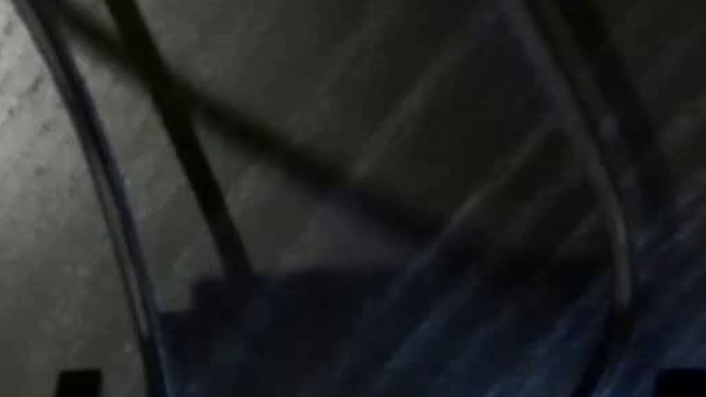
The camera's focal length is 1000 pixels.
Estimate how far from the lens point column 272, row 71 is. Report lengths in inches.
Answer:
6.2 in.
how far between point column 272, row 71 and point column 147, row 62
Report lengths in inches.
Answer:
0.8 in.
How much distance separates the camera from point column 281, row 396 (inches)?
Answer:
6.8 in.
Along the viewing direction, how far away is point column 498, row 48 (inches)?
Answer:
6.2 in.
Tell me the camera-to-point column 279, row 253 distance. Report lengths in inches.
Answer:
6.5 in.
